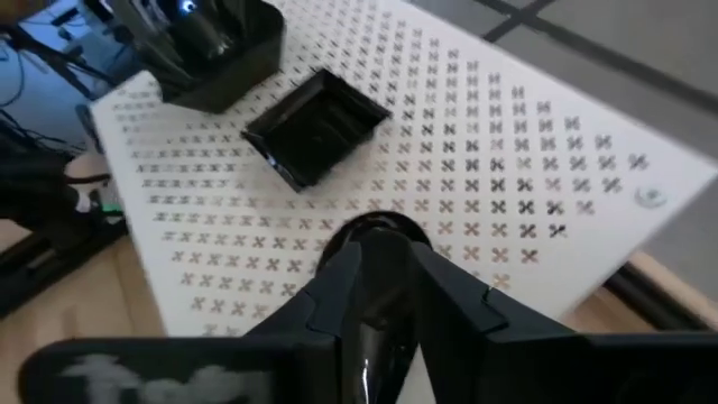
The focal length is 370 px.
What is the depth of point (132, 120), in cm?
26.1
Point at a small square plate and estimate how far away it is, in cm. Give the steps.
Location: (316, 126)
Opposite edges: (270, 163), (357, 90)
Apparent span = sqrt((357 - 270)^2 + (163 - 90)^2) = 114 px
Physical span ≈ 6.0 cm
Depth = focal length * physical span / apparent span = 370 * 6.0 / 114 = 19.5 cm
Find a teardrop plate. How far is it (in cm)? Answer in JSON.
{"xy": [376, 240], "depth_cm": 14.9}
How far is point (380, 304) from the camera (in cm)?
12.6
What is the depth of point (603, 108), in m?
0.171
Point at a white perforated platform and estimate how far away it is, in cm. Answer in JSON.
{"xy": [539, 168], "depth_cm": 16.4}
